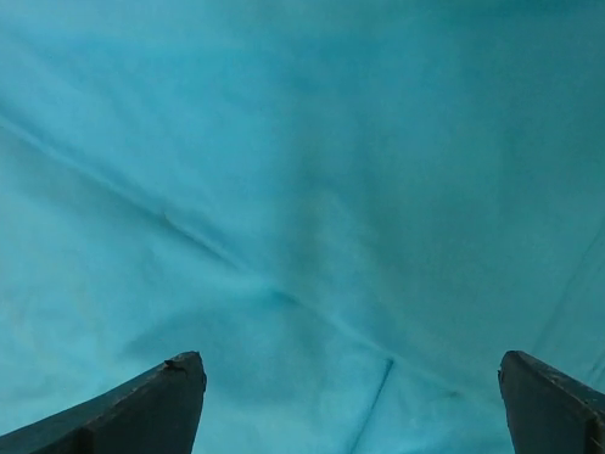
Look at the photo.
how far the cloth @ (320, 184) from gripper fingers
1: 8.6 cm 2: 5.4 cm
1: 8.6 cm
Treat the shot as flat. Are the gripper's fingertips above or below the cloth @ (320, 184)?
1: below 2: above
1: below
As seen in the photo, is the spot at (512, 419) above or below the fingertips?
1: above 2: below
2: below
